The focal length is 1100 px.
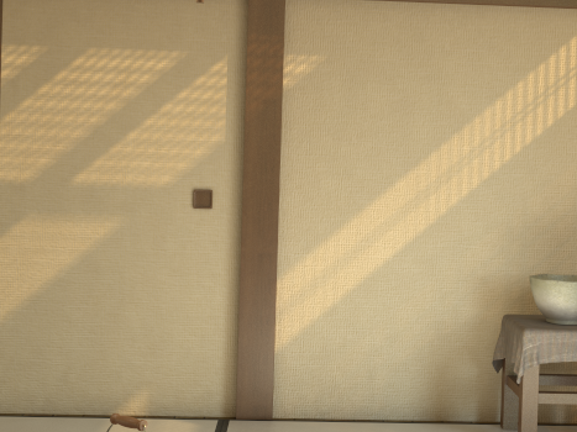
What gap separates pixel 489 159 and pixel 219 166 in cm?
144

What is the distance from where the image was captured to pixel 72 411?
231 inches

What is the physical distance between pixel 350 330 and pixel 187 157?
1257 millimetres

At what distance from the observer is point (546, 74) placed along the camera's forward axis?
5762 millimetres

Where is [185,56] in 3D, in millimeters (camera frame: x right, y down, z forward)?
(-536, -841, 5774)

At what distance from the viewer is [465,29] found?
227 inches

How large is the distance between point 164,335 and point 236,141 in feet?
3.57

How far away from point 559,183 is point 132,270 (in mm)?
2311

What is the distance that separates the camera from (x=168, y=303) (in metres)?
5.84

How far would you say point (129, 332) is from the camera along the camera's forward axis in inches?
230

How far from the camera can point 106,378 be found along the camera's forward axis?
587cm

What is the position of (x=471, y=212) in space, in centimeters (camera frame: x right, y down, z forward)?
(98, -2, 581)

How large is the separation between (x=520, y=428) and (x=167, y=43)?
2655 millimetres

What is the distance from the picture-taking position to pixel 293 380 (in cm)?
586

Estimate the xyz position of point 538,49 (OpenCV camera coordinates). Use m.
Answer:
(1.33, -0.89, 5.76)

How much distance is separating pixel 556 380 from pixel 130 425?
3.15m

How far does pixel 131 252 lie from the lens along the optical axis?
5.83 meters

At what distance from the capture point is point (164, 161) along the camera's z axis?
5.81 meters
